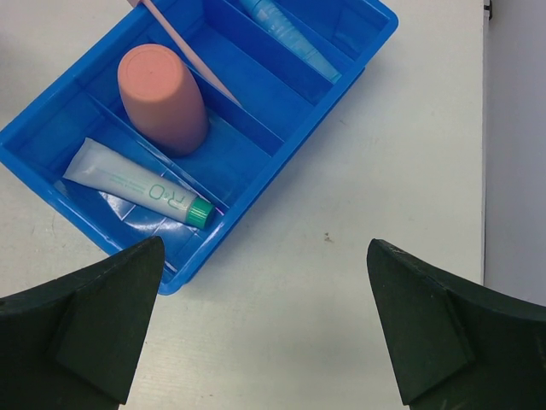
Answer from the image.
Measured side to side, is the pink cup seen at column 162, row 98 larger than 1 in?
Yes.
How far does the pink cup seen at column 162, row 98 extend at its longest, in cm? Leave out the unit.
11.4
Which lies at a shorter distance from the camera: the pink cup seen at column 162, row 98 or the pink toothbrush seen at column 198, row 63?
pink cup
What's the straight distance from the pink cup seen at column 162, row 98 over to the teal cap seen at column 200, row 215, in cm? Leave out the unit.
11.4
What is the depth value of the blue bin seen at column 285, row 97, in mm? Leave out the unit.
392
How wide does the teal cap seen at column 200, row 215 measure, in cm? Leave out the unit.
2.4
